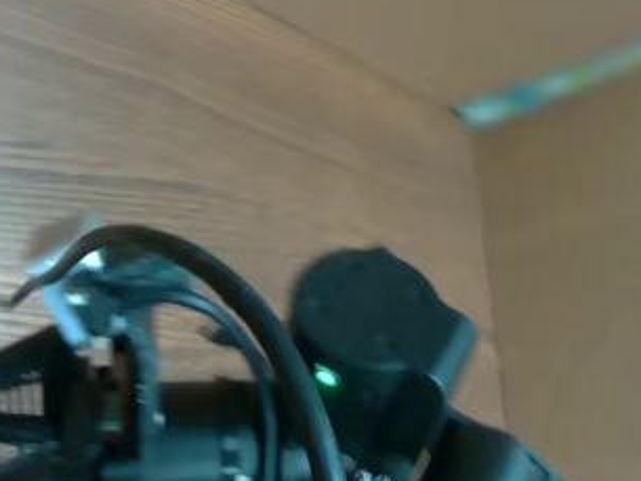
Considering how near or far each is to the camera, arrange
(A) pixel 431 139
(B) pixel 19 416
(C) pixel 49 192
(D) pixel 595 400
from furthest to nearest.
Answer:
(A) pixel 431 139, (D) pixel 595 400, (C) pixel 49 192, (B) pixel 19 416

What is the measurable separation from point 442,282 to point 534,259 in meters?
0.171

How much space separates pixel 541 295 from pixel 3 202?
798 mm

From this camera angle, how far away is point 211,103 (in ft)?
2.532

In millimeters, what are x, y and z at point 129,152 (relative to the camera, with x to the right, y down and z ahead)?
(-184, -84, 675)

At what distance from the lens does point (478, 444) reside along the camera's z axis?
29.6cm

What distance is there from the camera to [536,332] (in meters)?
1.067

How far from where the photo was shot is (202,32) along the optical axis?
2.581 ft

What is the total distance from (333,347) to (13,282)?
0.412m

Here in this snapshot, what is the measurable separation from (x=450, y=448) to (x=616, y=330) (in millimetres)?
784

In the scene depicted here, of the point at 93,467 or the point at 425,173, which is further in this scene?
the point at 425,173

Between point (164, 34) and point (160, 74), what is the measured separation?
0.050 meters

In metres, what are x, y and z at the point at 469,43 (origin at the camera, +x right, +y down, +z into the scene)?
(0.214, -0.280, 0.980)

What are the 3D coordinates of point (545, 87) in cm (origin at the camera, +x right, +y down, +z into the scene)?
(36.8, -24.9, 111.3)

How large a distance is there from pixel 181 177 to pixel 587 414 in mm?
690

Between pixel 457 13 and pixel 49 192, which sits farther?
pixel 457 13

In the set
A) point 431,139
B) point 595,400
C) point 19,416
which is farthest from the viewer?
point 431,139

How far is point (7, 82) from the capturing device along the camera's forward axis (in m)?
0.601

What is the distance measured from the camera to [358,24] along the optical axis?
3.017ft

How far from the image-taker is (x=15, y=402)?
1.050 ft

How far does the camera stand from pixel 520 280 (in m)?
1.099

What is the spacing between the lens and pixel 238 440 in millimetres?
276
